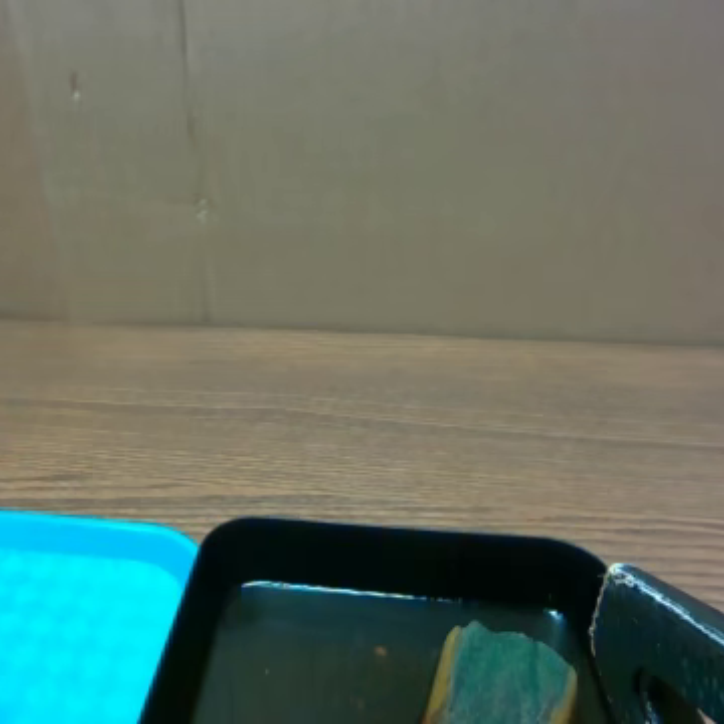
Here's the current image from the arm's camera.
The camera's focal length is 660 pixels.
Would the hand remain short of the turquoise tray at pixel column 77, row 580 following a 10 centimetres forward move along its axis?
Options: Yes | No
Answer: Yes
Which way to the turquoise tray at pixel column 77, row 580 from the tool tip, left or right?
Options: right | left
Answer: left
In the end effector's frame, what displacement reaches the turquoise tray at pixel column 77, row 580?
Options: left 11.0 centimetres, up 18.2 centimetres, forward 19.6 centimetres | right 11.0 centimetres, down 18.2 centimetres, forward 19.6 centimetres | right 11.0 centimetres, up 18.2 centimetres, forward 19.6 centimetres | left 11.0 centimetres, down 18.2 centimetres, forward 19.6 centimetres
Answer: left 11.0 centimetres, down 18.2 centimetres, forward 19.6 centimetres
